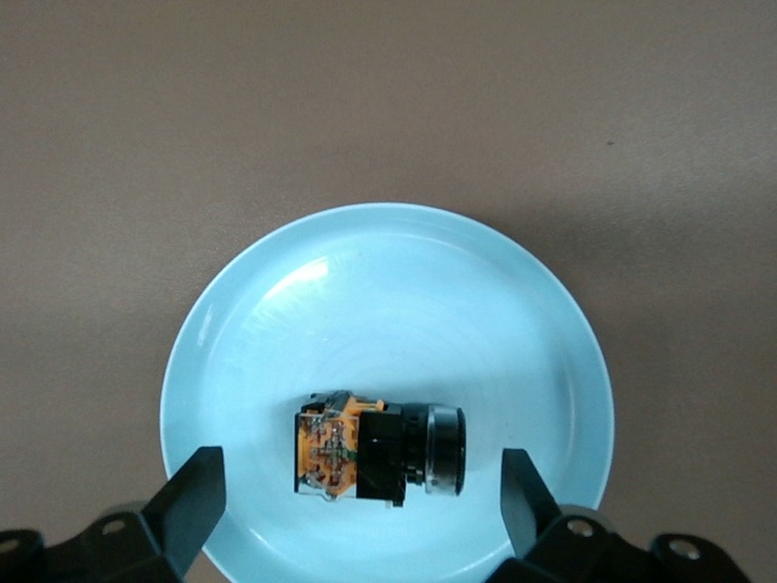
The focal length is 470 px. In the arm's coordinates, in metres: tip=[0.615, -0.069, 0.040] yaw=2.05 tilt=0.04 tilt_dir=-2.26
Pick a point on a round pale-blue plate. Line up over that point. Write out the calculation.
Round pale-blue plate: at (364, 281)
Where the gripper would land: (366, 456)
Offset right in the picture ≈ -0.001 m
Offset up in the picture ≈ 0.067 m
Picture right, in the arm's axes = (cos(yaw), sin(yaw)) = (cos(2.05), sin(2.05)) = (-0.461, 0.887)
Picture up, in the arm's axes = (-sin(yaw), cos(yaw)) = (-0.887, -0.461)
Move = offset right * picture right + offset up * picture up = -0.001 * (-0.461, 0.887) + 0.067 * (-0.887, -0.461) = (-0.059, -0.032) m
New position = tip + move = (0.615, -0.069) + (-0.059, -0.032) = (0.556, -0.101) m
Distance to move = sqrt((-0.059)^2 + (-0.032)^2) = 0.067 m
Lined up before the move (within 0.02 m)? 0.067 >= 0.02, so no
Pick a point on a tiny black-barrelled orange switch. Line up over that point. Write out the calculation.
Tiny black-barrelled orange switch: at (378, 447)
Where the gripper would land: (366, 456)
Offset right in the picture ≈ 0.004 m
Offset up in the picture ≈ 0.004 m
Picture right, in the arm's axes = (cos(yaw), sin(yaw)) = (cos(2.05), sin(2.05)) = (-0.461, 0.887)
Picture up, in the arm's axes = (-sin(yaw), cos(yaw)) = (-0.887, -0.461)
Move = offset right * picture right + offset up * picture up = 0.004 * (-0.461, 0.887) + 0.004 * (-0.887, -0.461) = (-0.005, 0.002) m
New position = tip + move = (0.615, -0.069) + (-0.005, 0.002) = (0.610, -0.067) m
Distance to move = sqrt((-0.005)^2 + 0.002^2) = 0.005 m
Lined up before the move (within 0.02 m)? 0.005 < 0.02, so yes
